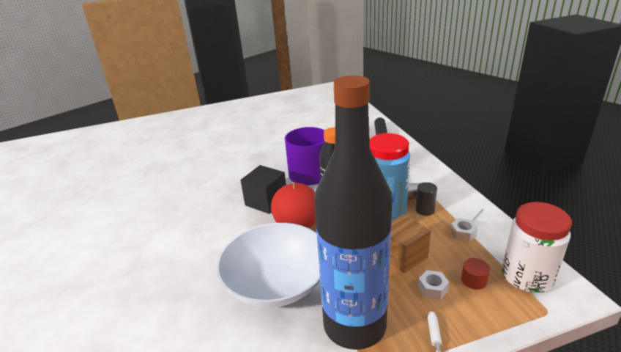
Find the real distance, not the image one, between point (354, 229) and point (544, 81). That's roughly 186.7 centimeters.
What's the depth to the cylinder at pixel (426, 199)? The cylinder at pixel (426, 199) sits about 66.4 centimeters away.
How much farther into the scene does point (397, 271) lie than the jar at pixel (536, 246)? The gap is 8.7 centimeters.
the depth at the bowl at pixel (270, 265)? Maybe 60.5 centimeters.
